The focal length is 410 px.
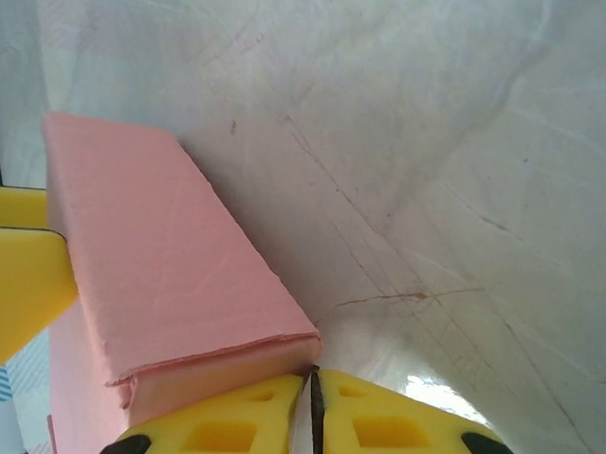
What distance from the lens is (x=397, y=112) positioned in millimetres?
90

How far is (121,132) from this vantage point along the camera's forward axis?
0.131 m

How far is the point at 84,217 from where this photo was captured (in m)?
0.091

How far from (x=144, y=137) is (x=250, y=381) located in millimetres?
89

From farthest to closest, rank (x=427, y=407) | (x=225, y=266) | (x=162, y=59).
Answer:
(x=162, y=59), (x=225, y=266), (x=427, y=407)

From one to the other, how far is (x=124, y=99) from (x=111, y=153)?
71 millimetres

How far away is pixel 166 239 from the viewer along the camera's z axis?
3.71 inches

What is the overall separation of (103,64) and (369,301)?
164mm

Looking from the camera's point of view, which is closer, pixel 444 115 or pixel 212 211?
pixel 444 115

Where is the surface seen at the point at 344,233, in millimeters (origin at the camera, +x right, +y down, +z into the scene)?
(11, 2, 106)

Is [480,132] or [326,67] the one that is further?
[326,67]

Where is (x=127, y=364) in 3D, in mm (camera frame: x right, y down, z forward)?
(-28, 22, 64)

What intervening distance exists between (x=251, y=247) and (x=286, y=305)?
2.1 centimetres

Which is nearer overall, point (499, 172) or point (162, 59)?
point (499, 172)

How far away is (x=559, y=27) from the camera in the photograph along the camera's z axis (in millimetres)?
68

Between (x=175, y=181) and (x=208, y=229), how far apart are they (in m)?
0.023

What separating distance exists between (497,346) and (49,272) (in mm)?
95

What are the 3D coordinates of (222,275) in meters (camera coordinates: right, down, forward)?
(-0.018, 0.011, 0.090)

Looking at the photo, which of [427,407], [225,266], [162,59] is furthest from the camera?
[162,59]

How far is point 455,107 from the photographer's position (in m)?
0.081

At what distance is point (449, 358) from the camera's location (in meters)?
0.091

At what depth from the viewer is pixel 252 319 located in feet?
0.269

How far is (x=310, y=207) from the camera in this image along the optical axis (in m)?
0.112
